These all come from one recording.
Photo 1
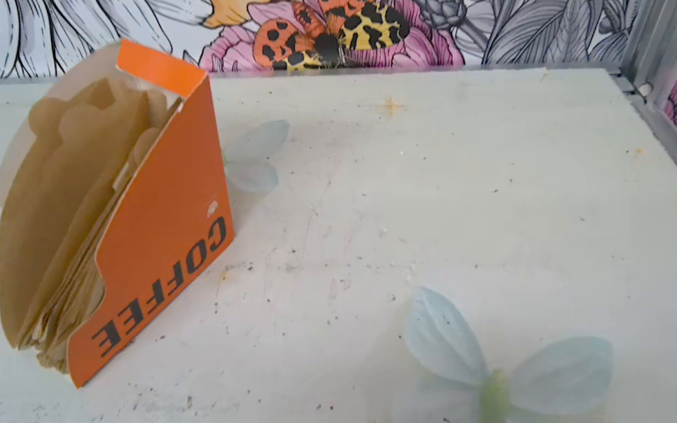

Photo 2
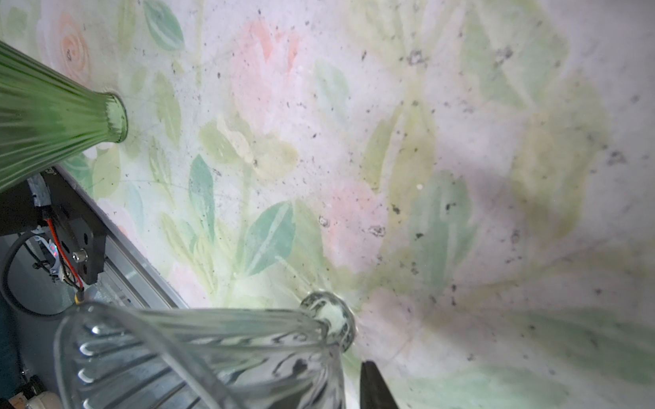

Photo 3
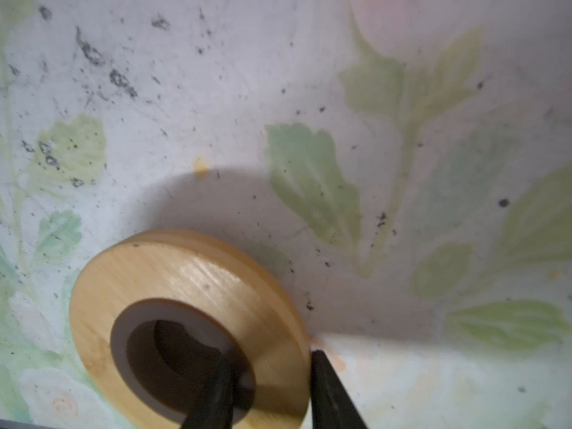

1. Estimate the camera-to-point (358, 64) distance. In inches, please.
3.2
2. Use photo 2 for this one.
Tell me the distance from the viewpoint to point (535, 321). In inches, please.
3.6
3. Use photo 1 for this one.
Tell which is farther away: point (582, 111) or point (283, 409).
point (582, 111)
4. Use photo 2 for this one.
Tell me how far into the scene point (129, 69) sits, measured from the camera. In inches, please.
6.9
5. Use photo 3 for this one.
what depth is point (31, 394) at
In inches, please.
6.7
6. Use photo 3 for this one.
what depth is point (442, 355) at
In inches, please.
4.0
